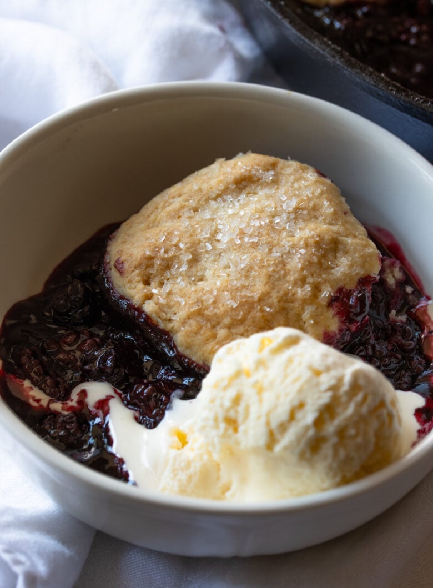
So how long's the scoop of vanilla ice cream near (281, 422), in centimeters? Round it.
6
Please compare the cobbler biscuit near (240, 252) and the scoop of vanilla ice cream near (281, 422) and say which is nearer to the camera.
scoop of vanilla ice cream
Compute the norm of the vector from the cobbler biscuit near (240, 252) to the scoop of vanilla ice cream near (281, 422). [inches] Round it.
3
